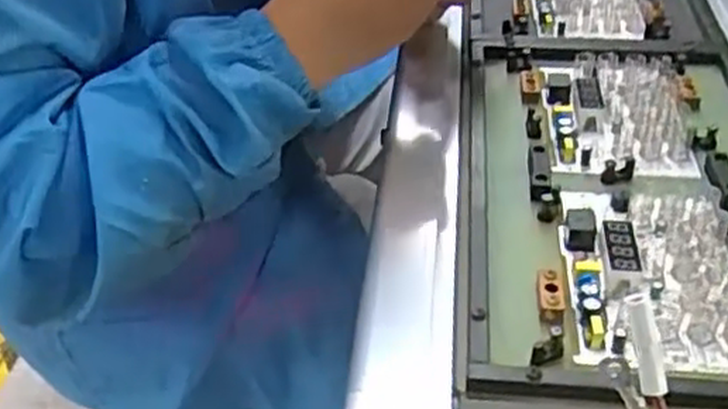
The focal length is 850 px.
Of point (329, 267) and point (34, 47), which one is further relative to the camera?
point (329, 267)

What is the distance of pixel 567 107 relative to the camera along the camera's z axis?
58.7 centimetres

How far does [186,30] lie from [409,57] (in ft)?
0.596

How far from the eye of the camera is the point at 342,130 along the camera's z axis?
0.994m

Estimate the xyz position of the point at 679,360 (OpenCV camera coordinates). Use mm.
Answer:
(155, 77, 421)

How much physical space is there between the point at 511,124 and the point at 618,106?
0.080 meters

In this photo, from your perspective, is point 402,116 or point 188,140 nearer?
point 188,140

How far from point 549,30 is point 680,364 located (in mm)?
348

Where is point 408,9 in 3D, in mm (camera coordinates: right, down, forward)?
(29, -126, 546)

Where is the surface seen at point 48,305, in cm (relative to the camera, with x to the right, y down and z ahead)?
(-20.2, 6.5, 55.0)

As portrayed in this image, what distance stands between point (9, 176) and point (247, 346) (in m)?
0.295

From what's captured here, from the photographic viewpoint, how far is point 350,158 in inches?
39.62

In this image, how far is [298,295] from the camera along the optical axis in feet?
2.435

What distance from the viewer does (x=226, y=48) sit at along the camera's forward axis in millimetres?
514

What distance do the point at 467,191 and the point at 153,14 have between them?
26.9cm

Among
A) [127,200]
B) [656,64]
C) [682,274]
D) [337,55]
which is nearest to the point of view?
[682,274]

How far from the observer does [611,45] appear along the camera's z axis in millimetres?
681

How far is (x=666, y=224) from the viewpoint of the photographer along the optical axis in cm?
48.7

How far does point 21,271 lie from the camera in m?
0.529

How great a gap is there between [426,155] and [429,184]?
0.021 meters

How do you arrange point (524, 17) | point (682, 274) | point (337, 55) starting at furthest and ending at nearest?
point (524, 17) > point (337, 55) > point (682, 274)

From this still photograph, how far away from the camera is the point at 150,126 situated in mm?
514
